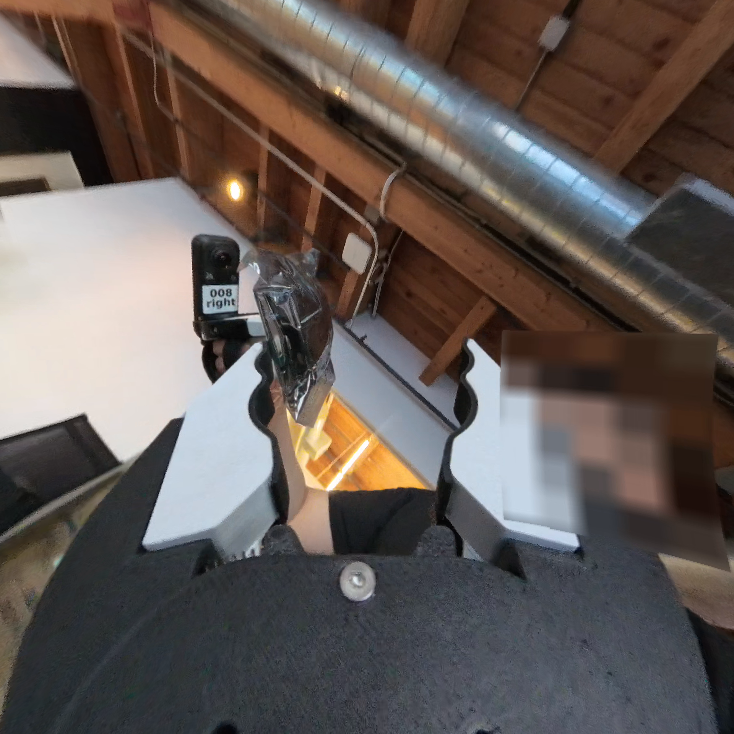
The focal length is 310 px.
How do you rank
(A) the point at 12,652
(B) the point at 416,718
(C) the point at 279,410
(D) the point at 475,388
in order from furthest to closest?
(A) the point at 12,652 > (C) the point at 279,410 > (D) the point at 475,388 > (B) the point at 416,718

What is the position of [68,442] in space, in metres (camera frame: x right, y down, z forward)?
(-1.716, 0.434, 1.768)

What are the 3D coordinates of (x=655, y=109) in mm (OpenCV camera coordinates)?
(1200, -1073, 1283)

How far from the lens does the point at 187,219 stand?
10.945 feet

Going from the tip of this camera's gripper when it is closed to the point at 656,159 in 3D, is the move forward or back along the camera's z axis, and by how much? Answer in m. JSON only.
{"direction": "forward", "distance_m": 1.382}

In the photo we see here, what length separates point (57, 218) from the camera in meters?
2.798

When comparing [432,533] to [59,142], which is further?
[59,142]

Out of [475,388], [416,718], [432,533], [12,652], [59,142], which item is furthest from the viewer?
[59,142]

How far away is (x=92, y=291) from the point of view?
2.512 meters

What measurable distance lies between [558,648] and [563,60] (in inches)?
95.50

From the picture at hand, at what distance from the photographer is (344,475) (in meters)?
3.601

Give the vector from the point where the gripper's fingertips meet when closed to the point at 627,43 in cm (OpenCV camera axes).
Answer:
(120.7, -148.4, 127.3)

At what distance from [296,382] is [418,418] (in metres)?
2.672

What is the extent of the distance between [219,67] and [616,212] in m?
2.891

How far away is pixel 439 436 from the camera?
2696 millimetres

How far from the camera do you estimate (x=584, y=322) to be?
1.592 metres

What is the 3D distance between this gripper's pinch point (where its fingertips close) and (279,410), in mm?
260

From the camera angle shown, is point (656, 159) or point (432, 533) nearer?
point (432, 533)

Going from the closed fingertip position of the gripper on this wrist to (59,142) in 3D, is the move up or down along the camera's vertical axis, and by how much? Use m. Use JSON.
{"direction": "up", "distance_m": 3.172}

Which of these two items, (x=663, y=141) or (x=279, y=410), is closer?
(x=279, y=410)

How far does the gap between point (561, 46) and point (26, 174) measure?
257.81 inches

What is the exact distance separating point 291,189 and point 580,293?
2892 mm

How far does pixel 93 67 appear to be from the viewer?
4.124 metres

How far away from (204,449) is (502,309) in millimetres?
2070

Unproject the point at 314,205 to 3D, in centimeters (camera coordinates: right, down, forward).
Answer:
(-46.7, -143.5, 273.7)

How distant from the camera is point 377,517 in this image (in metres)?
0.552

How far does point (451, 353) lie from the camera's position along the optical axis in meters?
2.589
